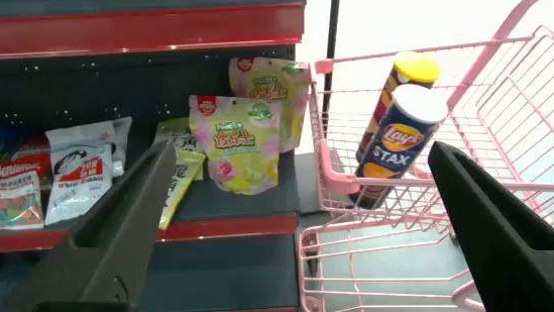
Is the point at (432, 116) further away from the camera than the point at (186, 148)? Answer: no
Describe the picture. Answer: A gripper's two dark fingers frame a view of a dark shelf with red edges holding snack bags, next to a pink wire shopping cart with two canisters in it.
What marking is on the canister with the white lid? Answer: It has a yellow and red logo reading "Lago" on a dark blue background.
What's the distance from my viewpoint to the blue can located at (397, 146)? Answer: 445 mm
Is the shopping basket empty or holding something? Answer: Holding two canisters
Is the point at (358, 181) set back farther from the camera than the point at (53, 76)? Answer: no
